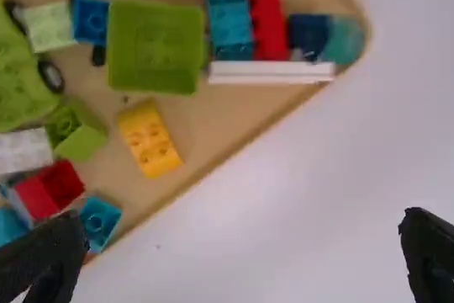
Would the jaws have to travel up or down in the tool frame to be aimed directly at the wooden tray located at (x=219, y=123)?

Down

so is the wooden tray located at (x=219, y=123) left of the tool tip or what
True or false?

True

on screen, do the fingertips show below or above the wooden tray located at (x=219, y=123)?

Below

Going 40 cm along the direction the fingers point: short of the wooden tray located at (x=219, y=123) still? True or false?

False

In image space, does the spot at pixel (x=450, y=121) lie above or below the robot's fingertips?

Above

